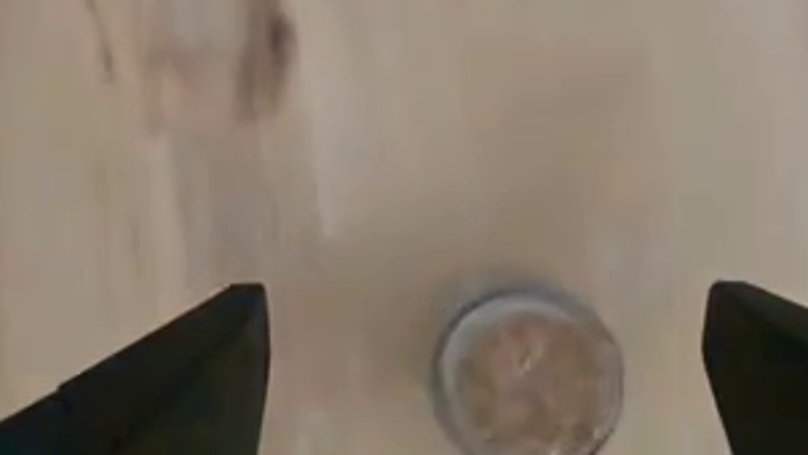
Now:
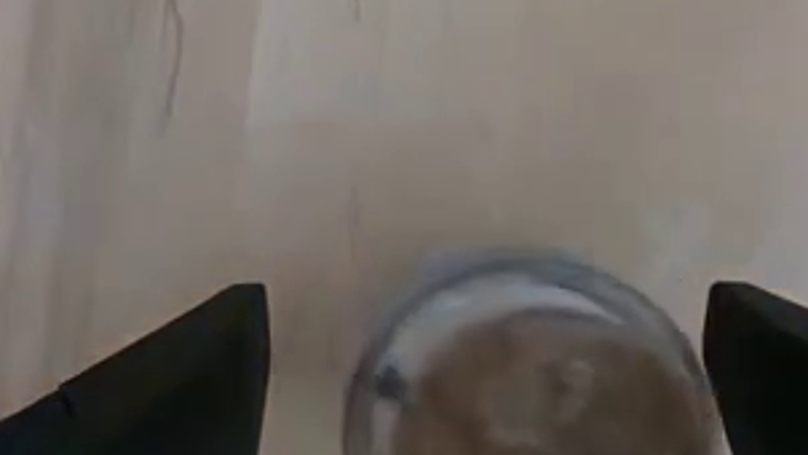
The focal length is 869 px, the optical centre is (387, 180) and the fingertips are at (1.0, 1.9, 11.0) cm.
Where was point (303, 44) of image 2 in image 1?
[346, 182]
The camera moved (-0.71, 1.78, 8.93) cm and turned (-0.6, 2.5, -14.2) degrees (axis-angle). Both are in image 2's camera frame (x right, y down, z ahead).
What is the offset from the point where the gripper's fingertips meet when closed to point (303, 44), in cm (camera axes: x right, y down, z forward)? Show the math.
Same point in image 1: (346, 182)
Lens distortion: small
Corrected for the turn = (346, 182) rotated by (0.6, -2.5, 14.2) degrees = (310, 158)
Parallax in y = 158 − 44 = 114 px
Pixels from centre = 158 − 180 = -22 px
Depth = (focal length × move down − pixels from centre × move ahead) / parallax = (869 × 1.78 − (-22) × 8.93) / 114 = (1546.82 − (-196.46)) / 114 = 1743.28 / 114 = 15.3 cm
Right of the camera = (x − centre x) × depth / focal length = (303 − 387) × 15.3 / 869 = -1.5 cm
Down from the camera = (y − centre y) × depth / focal length = (44 − 180) × 15.3 / 869 = -2.4 cm
From the fingertips = (right, down, depth) − fingertips = (-1.5, -2.4, 15.3) − (1.0, 1.9, 11.0) = (-2.5, -4.3, 4.3) cm
If I closed now, would that point be between the fingertips? no
